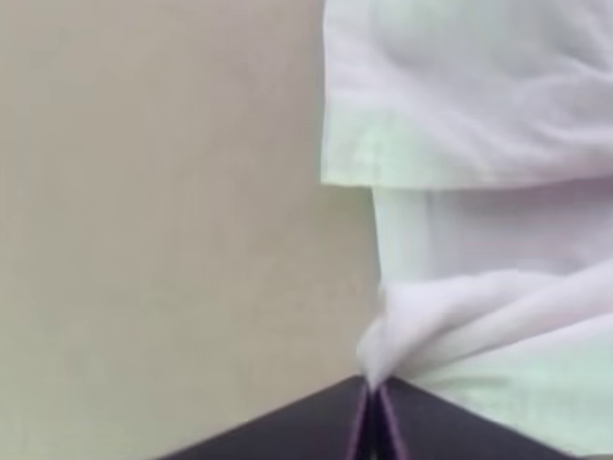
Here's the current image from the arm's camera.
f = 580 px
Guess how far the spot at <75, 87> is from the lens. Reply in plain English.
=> It's 22.8 centimeters away.
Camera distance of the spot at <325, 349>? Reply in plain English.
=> The camera is 21.5 centimeters from the spot at <325, 349>.
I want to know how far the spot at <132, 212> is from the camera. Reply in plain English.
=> It's 22.1 centimeters away.
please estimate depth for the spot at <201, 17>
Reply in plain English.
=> 23.3 centimeters, roughly.
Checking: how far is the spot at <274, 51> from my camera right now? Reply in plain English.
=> The depth is 23.1 centimeters.
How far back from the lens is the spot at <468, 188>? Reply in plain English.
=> The depth is 21.8 centimeters.
